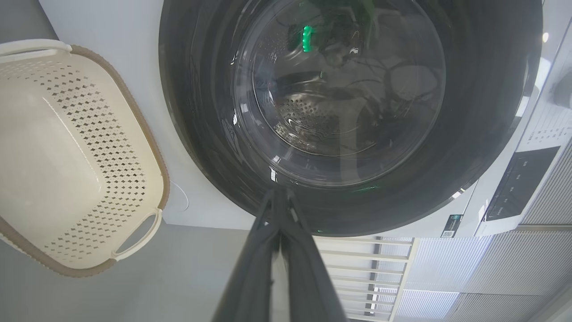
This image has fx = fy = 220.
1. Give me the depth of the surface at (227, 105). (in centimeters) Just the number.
33.1
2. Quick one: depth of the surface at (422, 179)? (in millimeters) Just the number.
321
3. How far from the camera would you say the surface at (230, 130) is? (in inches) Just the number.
13.5
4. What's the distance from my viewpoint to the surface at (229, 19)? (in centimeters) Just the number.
26.0
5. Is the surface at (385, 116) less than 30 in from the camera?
Yes
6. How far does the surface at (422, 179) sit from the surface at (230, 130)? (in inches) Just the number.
11.8
